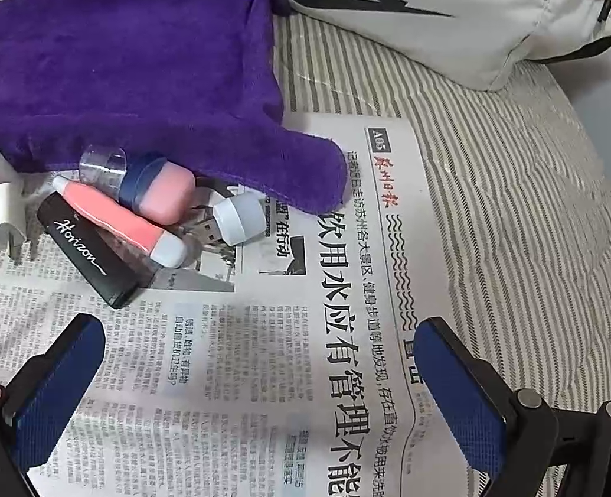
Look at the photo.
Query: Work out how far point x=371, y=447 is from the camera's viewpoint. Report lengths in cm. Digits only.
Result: 14.9
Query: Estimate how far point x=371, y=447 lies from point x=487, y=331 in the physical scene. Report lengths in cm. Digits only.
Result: 9.4
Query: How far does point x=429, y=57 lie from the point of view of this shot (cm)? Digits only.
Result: 27.5
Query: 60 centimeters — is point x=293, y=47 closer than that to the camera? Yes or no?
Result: yes
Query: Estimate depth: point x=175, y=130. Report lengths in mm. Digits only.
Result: 174
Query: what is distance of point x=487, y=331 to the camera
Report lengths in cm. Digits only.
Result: 18.8
